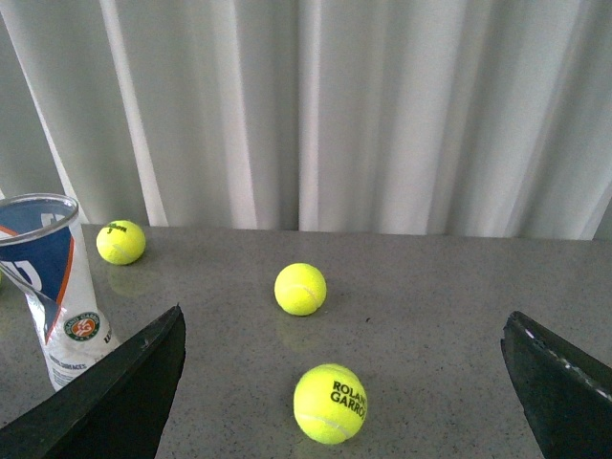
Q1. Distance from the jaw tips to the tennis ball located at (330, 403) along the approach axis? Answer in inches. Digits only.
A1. 5.4

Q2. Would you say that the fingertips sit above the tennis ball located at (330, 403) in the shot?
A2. yes

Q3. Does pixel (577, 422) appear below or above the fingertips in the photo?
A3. below

